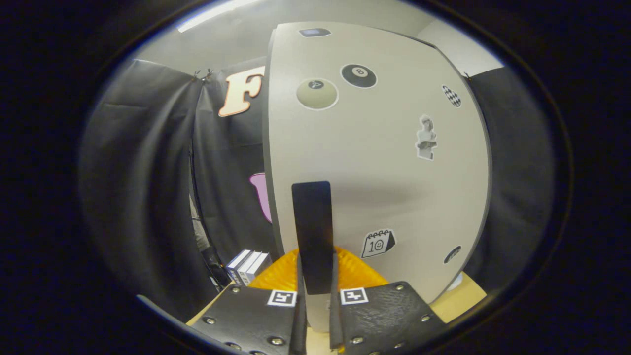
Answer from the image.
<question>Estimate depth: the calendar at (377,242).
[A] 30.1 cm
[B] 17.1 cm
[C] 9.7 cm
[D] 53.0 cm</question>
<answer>B</answer>
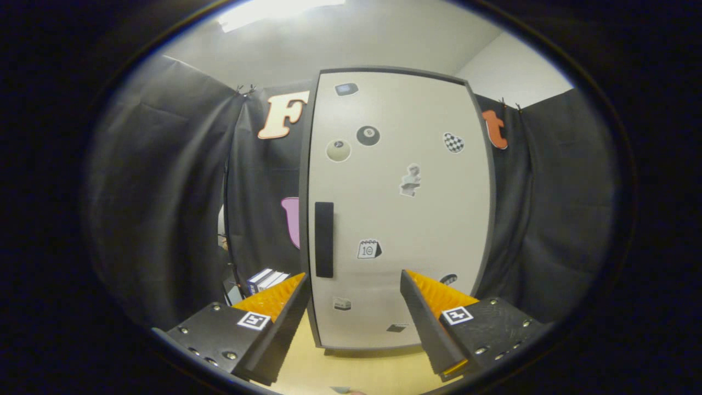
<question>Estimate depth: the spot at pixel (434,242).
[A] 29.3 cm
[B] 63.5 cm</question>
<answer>A</answer>
